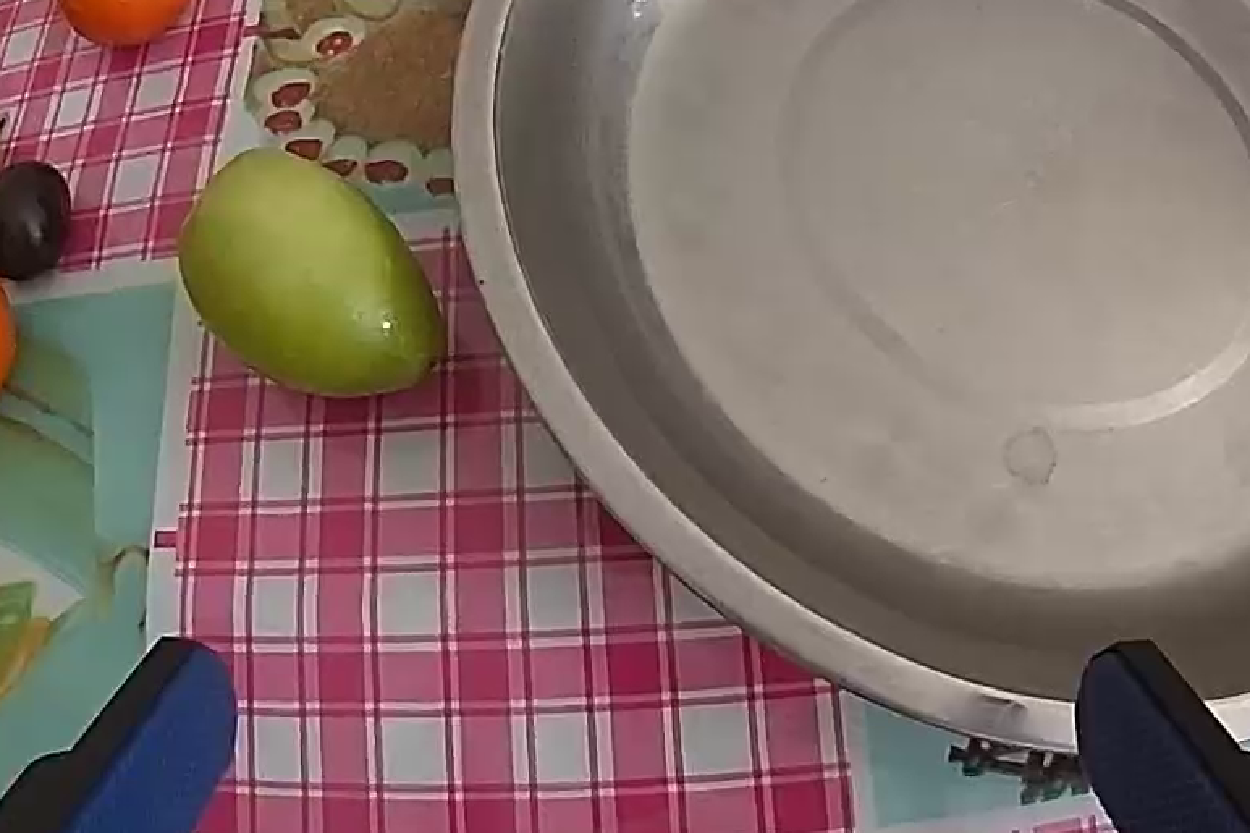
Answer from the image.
What gripper opening do I need for the green apple-like fruit near x=291, y=262? Tell me briefly.
Maybe 3.5 cm.
Which of the two, the green apple-like fruit near x=291, y=262 or the steel plate near x=1000, y=219, is further from the camera? Tell me briefly.
The steel plate is deeper.
